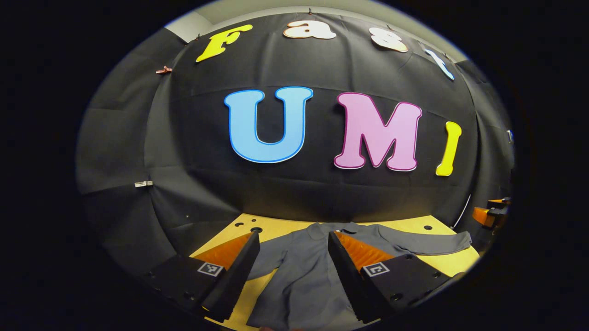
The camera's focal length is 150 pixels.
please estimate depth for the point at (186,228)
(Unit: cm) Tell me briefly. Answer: 56.1 cm or so.
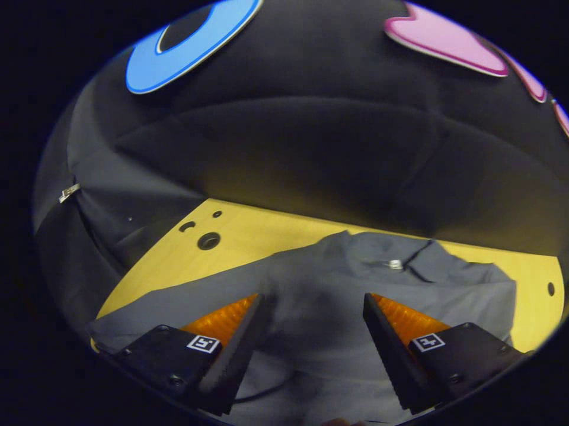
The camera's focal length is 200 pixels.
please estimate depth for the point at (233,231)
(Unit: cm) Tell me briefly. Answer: 39.2 cm or so.
